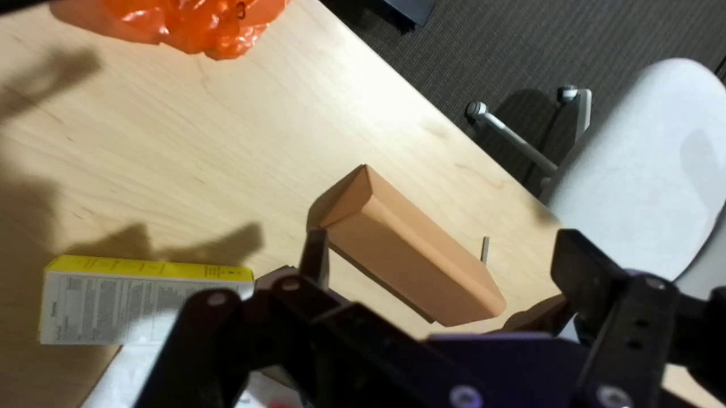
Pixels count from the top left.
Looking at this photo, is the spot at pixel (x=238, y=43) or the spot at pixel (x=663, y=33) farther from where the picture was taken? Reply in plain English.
Probably the spot at pixel (x=663, y=33).
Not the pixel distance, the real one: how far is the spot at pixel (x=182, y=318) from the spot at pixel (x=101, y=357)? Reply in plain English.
I'd say 28.2 cm.
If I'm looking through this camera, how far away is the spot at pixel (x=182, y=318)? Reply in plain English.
Roughly 10.0 cm from the viewpoint.
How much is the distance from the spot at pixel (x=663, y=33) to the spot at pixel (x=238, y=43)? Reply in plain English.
It comes to 168.5 cm.
